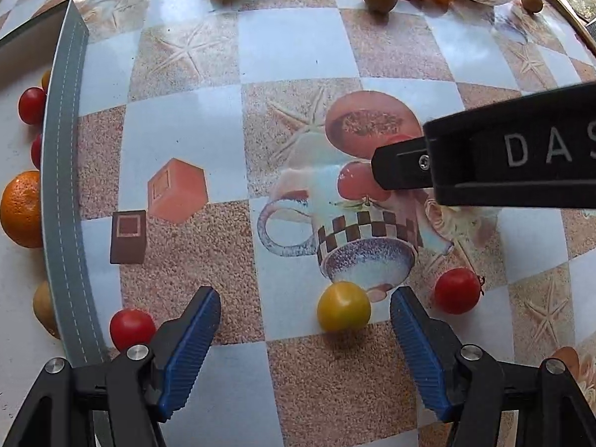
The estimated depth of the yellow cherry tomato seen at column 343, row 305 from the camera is 11.5 centimetres.
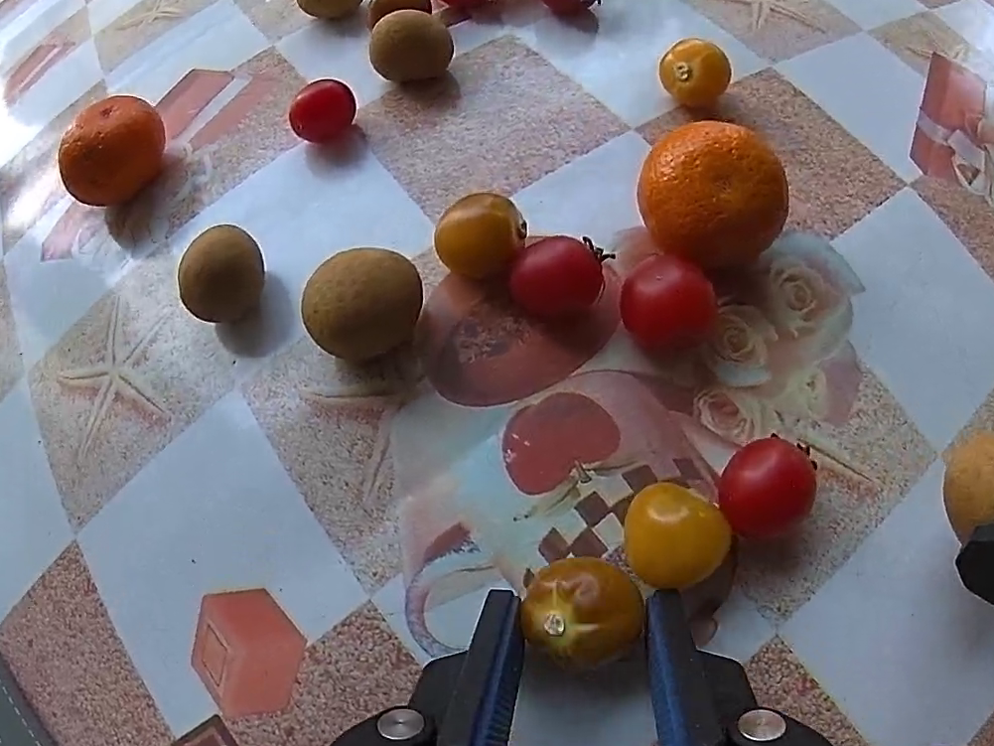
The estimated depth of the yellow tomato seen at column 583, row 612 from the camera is 11.1 centimetres.
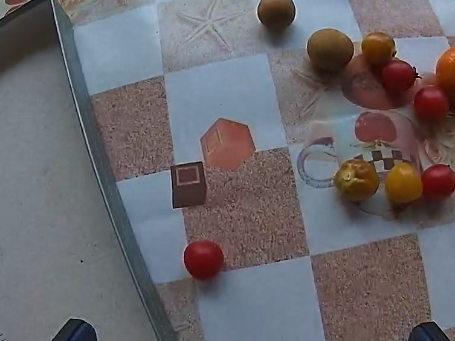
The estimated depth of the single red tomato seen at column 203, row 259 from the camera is 19.0 centimetres.
